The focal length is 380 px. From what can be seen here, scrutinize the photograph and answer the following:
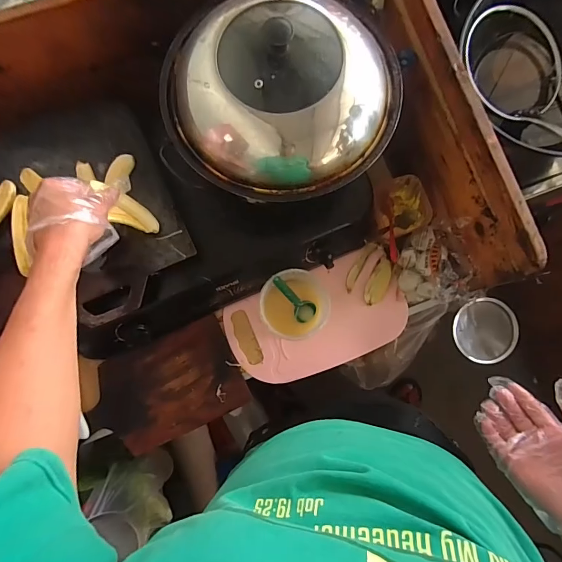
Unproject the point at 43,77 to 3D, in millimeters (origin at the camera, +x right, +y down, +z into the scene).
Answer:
(-373, -318, 632)

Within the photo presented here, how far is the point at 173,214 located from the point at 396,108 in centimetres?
35.6

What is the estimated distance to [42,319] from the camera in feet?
1.271

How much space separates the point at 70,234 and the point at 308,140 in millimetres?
340

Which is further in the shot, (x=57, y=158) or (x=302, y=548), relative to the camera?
(x=57, y=158)

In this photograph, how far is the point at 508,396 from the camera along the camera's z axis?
45.8 centimetres

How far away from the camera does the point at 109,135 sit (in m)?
0.601

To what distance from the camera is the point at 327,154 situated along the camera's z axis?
1.812 feet

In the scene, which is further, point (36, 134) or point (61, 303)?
point (36, 134)

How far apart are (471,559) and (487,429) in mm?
225

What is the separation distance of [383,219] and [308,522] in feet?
1.769

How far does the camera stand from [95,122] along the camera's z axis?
1.933 feet

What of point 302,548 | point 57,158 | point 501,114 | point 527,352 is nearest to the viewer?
point 302,548

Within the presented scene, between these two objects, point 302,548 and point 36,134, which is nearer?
point 302,548

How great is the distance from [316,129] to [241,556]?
0.514 metres

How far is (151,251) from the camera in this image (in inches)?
22.67

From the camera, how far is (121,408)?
0.672 metres

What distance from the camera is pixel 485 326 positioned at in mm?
661

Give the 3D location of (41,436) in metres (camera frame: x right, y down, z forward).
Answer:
(-0.222, 0.145, 0.352)

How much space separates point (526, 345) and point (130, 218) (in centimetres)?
125.4

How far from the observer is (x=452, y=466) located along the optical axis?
38.6cm

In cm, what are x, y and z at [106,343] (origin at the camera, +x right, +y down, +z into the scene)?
(-30.3, 11.1, 66.7)

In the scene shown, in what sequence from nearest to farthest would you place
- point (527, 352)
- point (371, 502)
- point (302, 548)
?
point (302, 548) < point (371, 502) < point (527, 352)
